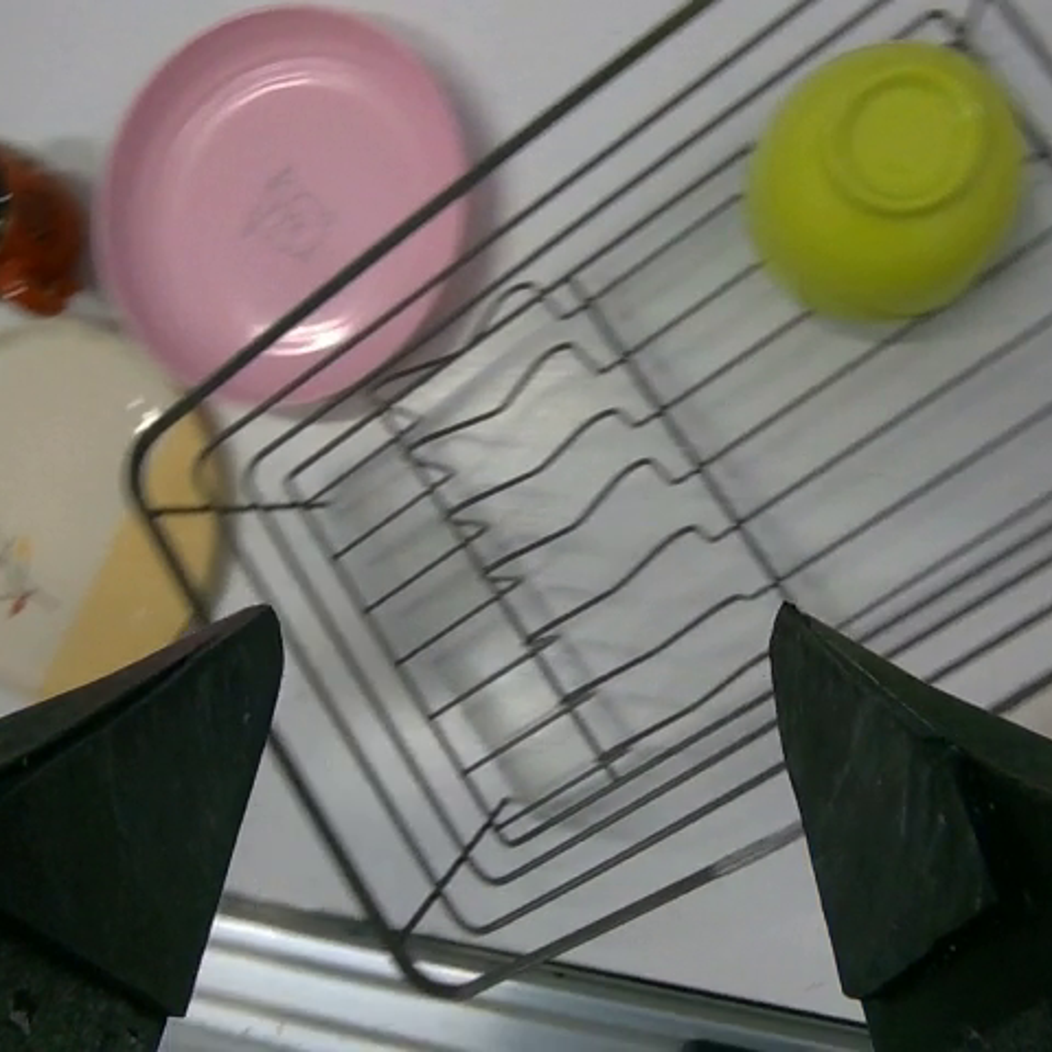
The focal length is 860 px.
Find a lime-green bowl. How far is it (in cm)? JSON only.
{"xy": [882, 191], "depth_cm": 31.1}
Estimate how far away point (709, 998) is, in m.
0.41
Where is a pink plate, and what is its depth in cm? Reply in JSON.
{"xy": [294, 132], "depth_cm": 44.5}
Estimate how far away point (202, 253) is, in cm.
45.7
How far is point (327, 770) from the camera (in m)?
0.44
